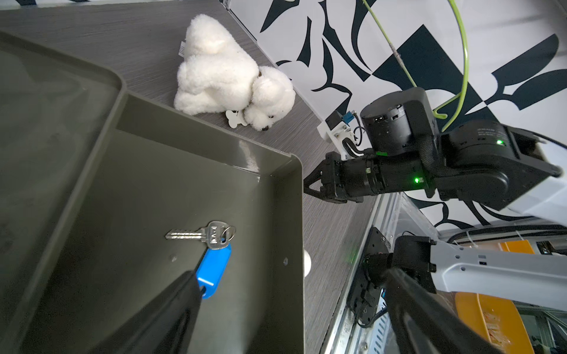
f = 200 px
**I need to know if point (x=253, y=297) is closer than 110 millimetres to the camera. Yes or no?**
no

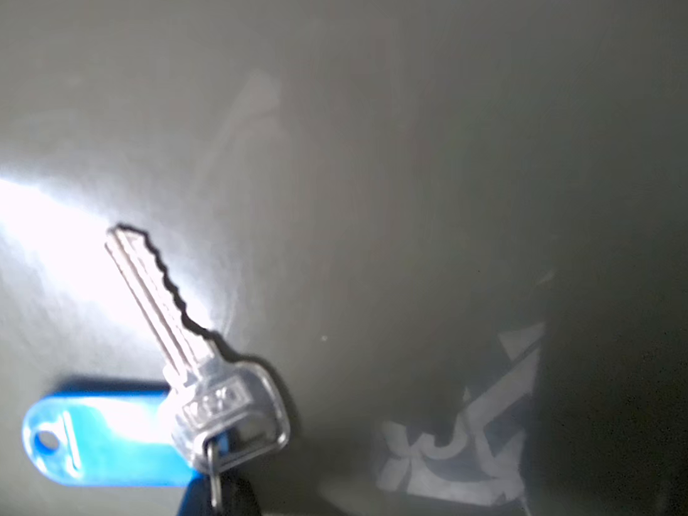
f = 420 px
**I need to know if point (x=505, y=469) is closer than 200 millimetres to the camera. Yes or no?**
yes

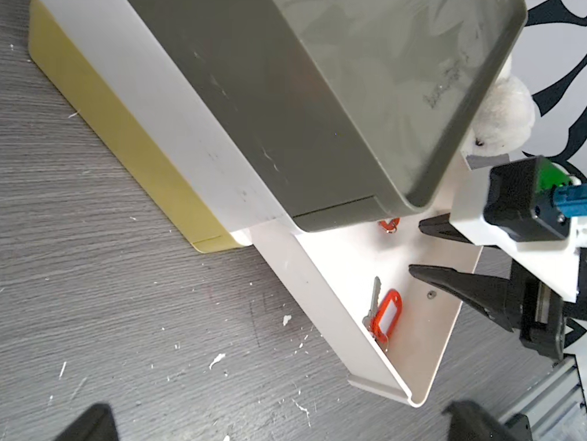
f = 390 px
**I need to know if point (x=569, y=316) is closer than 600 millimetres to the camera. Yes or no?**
yes

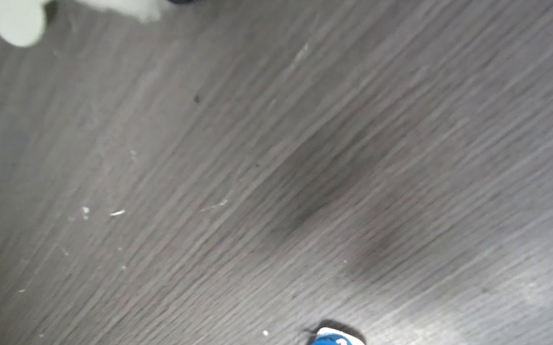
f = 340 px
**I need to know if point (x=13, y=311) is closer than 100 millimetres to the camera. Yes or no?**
no

